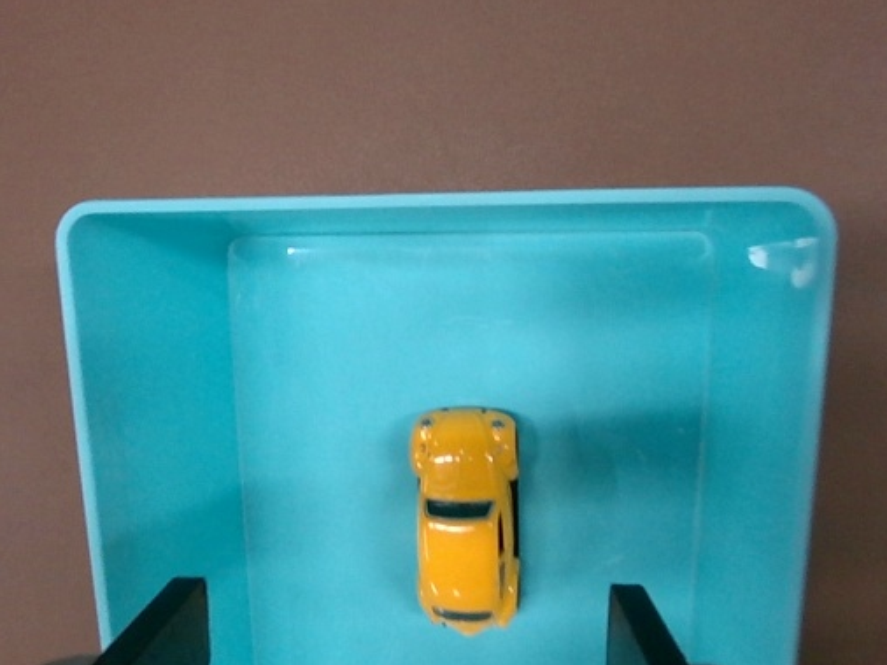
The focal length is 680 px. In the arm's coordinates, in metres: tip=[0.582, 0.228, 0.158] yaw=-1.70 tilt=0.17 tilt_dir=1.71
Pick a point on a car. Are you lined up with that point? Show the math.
Car: pixel (465, 446)
Going straight down, the gripper lands at: (477, 470)
Error right in the picture ≈ -0.006 m
Error up in the picture ≈ 0.009 m
Picture right, in the arm's axes = (cos(yaw), sin(yaw)) = (cos(-1.70), sin(-1.70)) = (-0.129, -0.992)
Picture up, in the arm's axes = (-sin(yaw), cos(yaw)) = (0.992, -0.129)
Move = error right × picture right + error up × picture up = -0.006 × (-0.129, -0.992) + 0.009 × (0.992, -0.129) = (0.010, 0.005) m
Goal = tip + move = (0.582, 0.228) + (0.010, 0.005) = (0.592, 0.233) m
Length of the move = √(0.010² + 0.005²) = 0.011 m
Lined up (within 0.02 m)? 0.011 < 0.02, so yes
